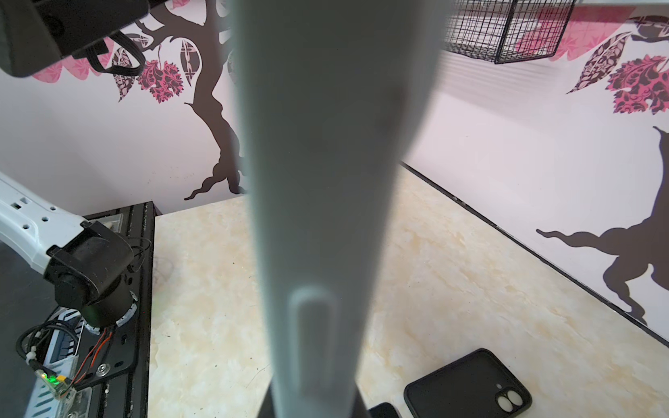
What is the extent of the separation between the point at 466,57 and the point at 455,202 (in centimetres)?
33.1

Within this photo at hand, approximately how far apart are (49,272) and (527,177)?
82.7cm

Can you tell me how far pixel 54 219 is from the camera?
311 millimetres

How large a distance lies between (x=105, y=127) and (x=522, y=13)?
85.6 cm

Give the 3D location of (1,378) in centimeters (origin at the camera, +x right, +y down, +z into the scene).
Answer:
(-43.9, 21.0, 32.4)

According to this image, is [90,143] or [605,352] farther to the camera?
[90,143]

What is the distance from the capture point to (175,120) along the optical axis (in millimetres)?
589

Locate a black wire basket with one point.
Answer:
[513, 21]

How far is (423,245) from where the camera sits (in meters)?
0.590

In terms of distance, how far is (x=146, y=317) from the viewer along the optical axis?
40.9 centimetres

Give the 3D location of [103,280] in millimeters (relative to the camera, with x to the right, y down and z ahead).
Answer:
(-298, 87, 326)

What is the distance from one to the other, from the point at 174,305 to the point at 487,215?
708 millimetres

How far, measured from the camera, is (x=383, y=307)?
1.521 ft

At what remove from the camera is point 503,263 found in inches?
22.21

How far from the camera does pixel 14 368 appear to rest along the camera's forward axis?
13.16 inches

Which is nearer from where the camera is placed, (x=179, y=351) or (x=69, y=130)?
(x=179, y=351)

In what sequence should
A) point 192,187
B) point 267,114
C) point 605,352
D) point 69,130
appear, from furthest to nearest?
point 192,187 → point 69,130 → point 605,352 → point 267,114

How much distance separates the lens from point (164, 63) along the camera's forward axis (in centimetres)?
52.7
